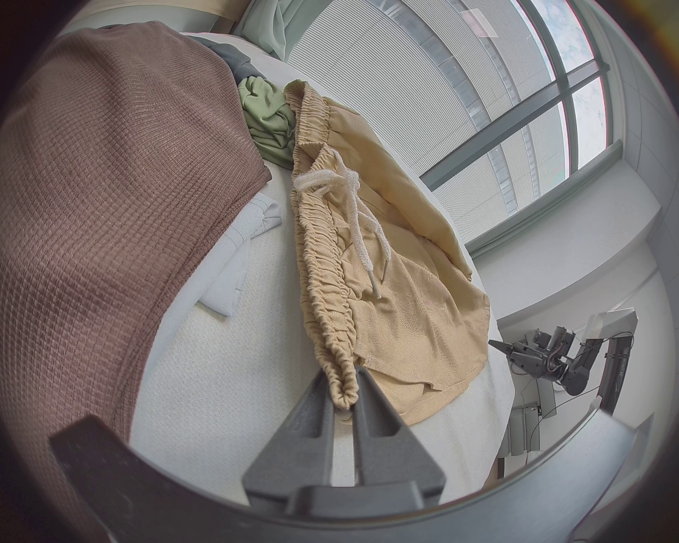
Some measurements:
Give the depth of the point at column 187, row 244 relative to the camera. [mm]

About 56 millimetres

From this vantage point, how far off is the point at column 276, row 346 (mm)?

About 85 millimetres

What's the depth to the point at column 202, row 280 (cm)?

About 6.7 centimetres

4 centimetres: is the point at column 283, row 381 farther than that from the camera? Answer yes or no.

Yes

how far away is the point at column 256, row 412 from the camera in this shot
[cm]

About 6.4 centimetres

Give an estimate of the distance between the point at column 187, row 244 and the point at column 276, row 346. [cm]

About 6.1 centimetres

